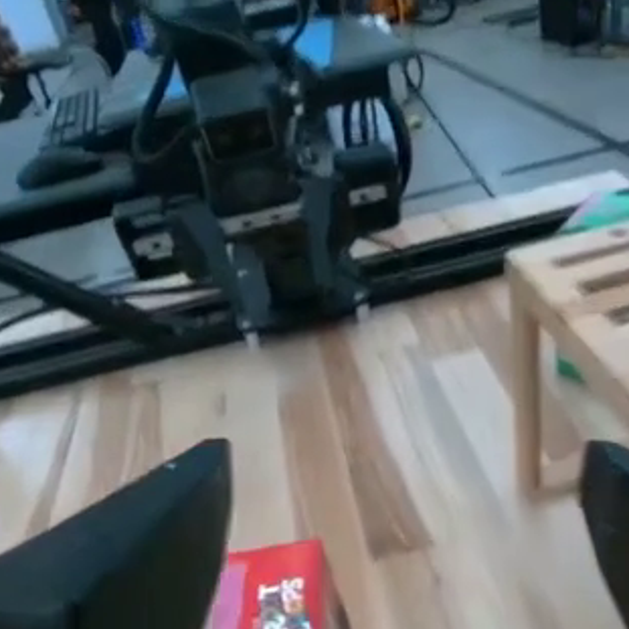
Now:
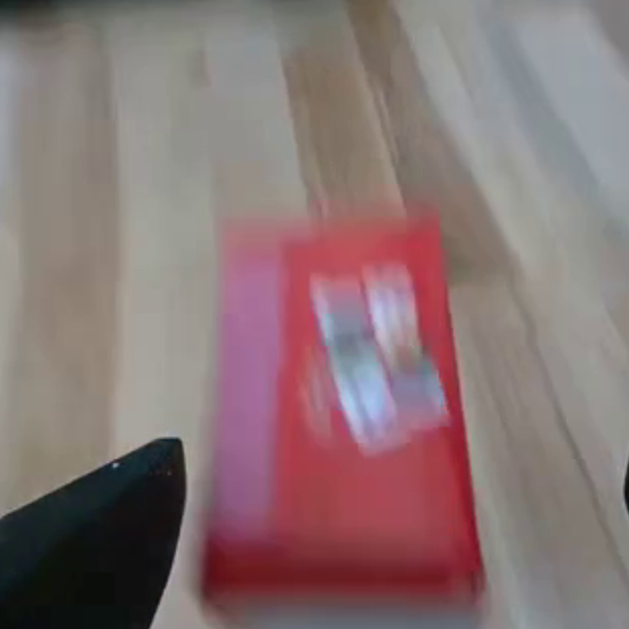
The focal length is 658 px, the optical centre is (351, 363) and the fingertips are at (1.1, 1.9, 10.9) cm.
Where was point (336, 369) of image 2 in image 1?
[265, 622]
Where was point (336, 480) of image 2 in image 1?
out of view
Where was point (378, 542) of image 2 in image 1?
out of view
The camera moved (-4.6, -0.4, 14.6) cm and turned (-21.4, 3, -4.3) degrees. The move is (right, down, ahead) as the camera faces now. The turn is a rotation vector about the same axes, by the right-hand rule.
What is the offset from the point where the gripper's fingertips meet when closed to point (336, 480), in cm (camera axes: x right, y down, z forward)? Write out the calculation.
In image 1: out of view, so can't triangulate
Depth by eye ≈ 9.3 cm
Right of the camera = (x - centre x) × depth / focal length = (336 - 351) × 9.3 / 658 = -0.2 cm
Down from the camera = (y - centre y) × depth / focal length = (480 - 363) × 9.3 / 658 = 1.7 cm
From the fingertips = (right, down, depth) - fingertips = (-0.2, 1.7, 9.3) - (1.1, 1.9, 10.9) = (-1.3, -0.2, -1.6) cm
If I closed now, would that point be between the fingertips? yes
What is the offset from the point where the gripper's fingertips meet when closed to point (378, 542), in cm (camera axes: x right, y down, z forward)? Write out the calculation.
In image 1: out of view, so can't triangulate
Depth by eye ≈ 8.8 cm
Right of the camera = (x - centre x) × depth / focal length = (378 - 351) × 8.8 / 658 = 0.4 cm
Down from the camera = (y - centre y) × depth / focal length = (542 - 363) × 8.8 / 658 = 2.4 cm
From the fingertips = (right, down, depth) - fingertips = (0.4, 2.4, 8.8) - (1.1, 1.9, 10.9) = (-0.7, 0.5, -2.1) cm
If I closed now, would that point be between the fingertips? yes
